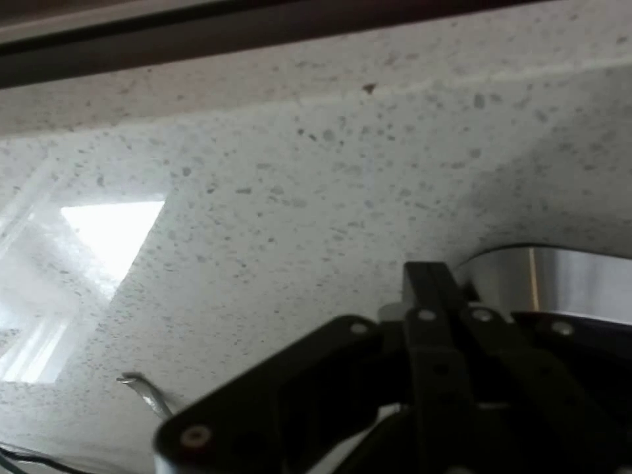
Prompt: Estimate the distance from the camera to point (110, 390). (in m)
Response: 0.390 metres

Prompt: What's the distance from my viewpoint to point (531, 362) (m)?
Response: 0.098 metres

Prompt: How far does the camera sit from point (449, 120) (m)?
Response: 0.145 metres

Prompt: Checking: how far is point (549, 70) from my camera right now (m)?
Response: 0.128 metres

Prompt: what is distance of point (173, 79) to the camera
(in m)
Response: 0.182 metres

